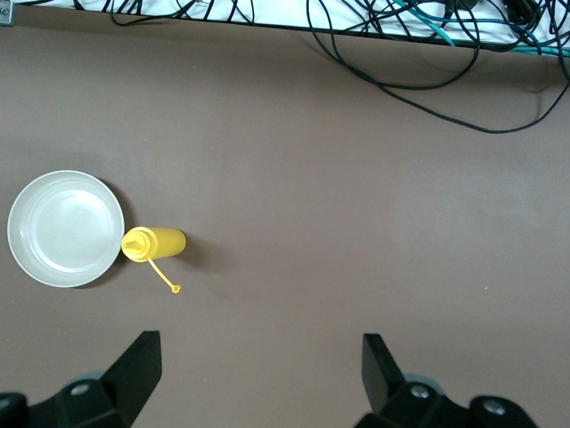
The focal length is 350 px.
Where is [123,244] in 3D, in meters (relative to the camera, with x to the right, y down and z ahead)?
(-0.215, 0.038, 0.451)

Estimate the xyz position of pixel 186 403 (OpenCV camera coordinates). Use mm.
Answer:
(-174, 325, 592)

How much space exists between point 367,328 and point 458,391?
7.46 inches

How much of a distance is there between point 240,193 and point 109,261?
25.0 cm

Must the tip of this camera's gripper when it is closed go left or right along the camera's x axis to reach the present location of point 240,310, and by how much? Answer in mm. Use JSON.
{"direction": "left", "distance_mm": 71}

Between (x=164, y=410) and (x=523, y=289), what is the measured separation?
2.154 ft

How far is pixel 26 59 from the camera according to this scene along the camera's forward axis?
617mm

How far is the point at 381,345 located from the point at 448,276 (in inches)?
20.58

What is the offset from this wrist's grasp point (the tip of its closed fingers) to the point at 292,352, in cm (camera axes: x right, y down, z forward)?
(2.0, 17.6, 42.9)

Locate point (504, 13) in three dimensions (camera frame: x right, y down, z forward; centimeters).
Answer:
(38.7, -35.9, 60.9)

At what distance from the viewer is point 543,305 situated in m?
0.591

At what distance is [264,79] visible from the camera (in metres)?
0.611

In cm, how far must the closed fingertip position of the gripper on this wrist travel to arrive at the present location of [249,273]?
43.9

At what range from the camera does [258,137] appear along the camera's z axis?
60.7 centimetres

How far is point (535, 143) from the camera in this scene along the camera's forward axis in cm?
60.2

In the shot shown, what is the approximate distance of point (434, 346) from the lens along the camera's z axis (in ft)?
1.936

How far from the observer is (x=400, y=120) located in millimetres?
606

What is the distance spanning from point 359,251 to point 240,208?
0.219 metres

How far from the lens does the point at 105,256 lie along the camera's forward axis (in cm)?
59.1

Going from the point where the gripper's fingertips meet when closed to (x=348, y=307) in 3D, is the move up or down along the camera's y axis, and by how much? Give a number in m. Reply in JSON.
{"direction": "down", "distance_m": 0.098}

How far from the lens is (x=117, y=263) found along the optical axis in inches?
23.67

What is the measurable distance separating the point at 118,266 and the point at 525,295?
0.711 metres
